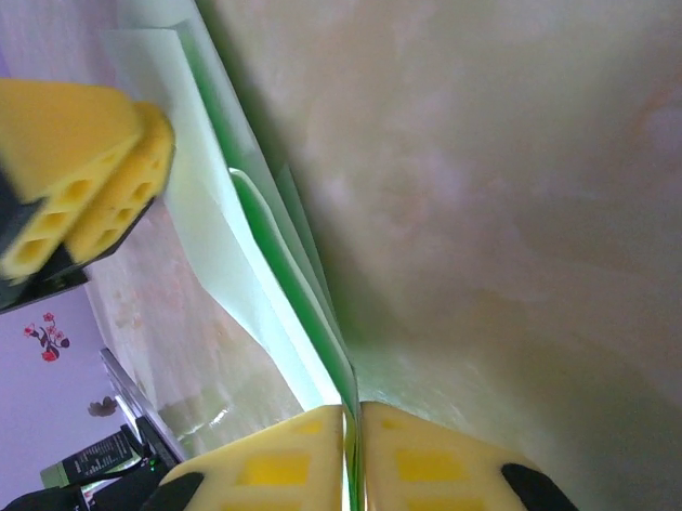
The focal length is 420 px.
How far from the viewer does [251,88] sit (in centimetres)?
10.5

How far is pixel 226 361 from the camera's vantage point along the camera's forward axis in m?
0.18

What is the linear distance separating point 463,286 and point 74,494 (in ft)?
1.43

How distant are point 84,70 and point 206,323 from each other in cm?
15.2

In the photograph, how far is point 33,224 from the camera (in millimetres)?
114

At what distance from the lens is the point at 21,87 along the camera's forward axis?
108 mm

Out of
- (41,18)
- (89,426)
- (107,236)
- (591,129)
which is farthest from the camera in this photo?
(89,426)

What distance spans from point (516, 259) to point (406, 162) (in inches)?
0.99

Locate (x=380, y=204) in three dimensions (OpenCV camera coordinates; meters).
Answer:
(0.008, -0.010, 0.082)

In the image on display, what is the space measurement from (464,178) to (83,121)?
4.14 inches

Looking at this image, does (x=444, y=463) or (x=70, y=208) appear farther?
(x=70, y=208)

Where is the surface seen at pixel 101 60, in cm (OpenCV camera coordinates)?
(-11.1, -9.1, 19.4)

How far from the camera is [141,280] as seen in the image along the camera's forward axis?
0.27 metres

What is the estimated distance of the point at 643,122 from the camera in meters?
0.05

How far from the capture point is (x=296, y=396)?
0.14 meters

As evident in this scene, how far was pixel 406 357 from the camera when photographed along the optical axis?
9.0 cm

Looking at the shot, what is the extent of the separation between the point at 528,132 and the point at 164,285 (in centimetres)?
21.2

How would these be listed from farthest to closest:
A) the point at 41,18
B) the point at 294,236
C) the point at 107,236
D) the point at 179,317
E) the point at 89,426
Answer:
the point at 89,426
the point at 41,18
the point at 179,317
the point at 107,236
the point at 294,236

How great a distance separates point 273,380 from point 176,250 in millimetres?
79

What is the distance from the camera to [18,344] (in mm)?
565

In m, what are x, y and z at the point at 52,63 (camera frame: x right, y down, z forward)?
(-0.193, -0.129, 0.281)

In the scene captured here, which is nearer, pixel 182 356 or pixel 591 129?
pixel 591 129

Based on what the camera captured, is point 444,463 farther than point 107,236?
No
